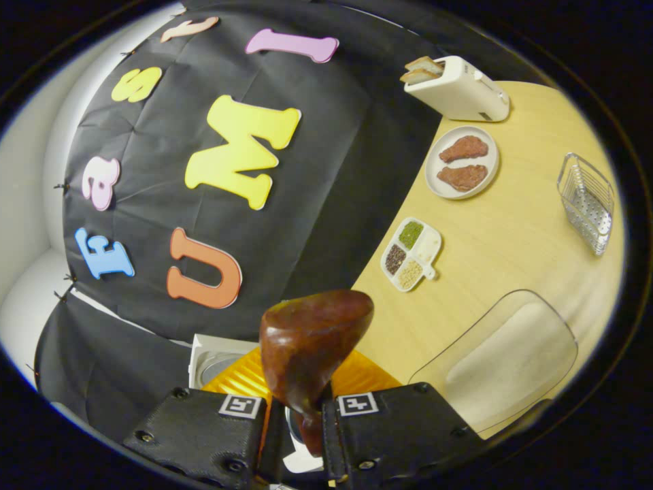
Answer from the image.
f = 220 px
(1) distance point (x=236, y=274) and point (x=381, y=280)
(1) 36.2 inches
(2) 8.7 inches
(3) 17.8 inches
(4) 73.6 inches
Solution: 3
(2) How much is the distance from point (x=307, y=371) to point (x=181, y=219)?
(1) 14.0 inches
(2) 28.2 inches
Solution: 2
(3) How much distance separates the camera from point (x=381, y=280)?
(1) 22.7 inches
(2) 48.0 inches
Solution: 1
(4) Ranking point (x=391, y=350) and point (x=236, y=274) by distance from the camera, which comes out farther?
(1) point (x=236, y=274)
(2) point (x=391, y=350)
Solution: 1
(5) Tell me the distance from the viewpoint to point (x=454, y=353).
(1) 11.1 inches
(2) 7.9 inches
(3) 21.9 inches
(4) 15.6 inches
Solution: 1
(6) Please compare point (x=307, y=371) and point (x=165, y=163) and say which is nearer to the camera.
(1) point (x=165, y=163)
(2) point (x=307, y=371)
Solution: 2
(7) Depth of point (x=181, y=219) from the viewer?
(1) 23.3 inches
(2) 40.8 inches
Solution: 1
(8) dist point (x=454, y=353) to point (x=165, y=163)?
(1) 70.3 inches
(2) 36.8 inches
Solution: 2
